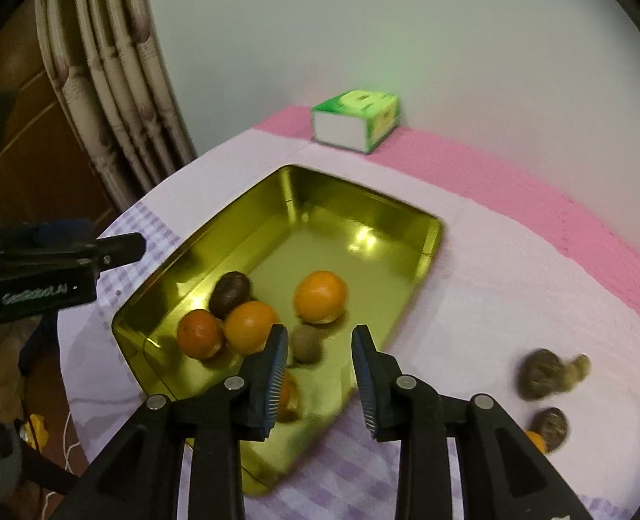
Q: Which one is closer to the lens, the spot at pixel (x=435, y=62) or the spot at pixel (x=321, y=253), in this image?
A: spot at pixel (x=321, y=253)
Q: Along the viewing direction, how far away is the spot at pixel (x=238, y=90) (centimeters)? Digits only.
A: 59.0
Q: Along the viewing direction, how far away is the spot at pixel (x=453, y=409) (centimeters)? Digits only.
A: 6.3
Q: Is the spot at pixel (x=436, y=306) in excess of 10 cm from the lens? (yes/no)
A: Yes.
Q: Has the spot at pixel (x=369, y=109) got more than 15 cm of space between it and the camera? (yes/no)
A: Yes.
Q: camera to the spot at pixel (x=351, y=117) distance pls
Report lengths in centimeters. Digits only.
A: 32.3
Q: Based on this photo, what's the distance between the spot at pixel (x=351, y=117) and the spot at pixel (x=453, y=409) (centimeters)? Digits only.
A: 35.4
